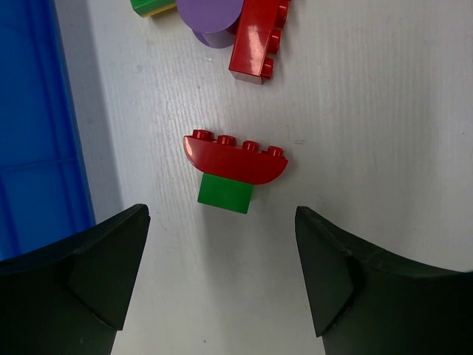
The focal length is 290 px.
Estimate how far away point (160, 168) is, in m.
0.212
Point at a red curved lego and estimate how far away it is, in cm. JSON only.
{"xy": [244, 164], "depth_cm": 17.4}
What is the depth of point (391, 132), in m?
0.189
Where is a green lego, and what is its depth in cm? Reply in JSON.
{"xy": [222, 192], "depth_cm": 18.0}
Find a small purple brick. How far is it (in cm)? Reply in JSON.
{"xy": [212, 18], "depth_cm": 16.2}
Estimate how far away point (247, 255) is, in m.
0.215
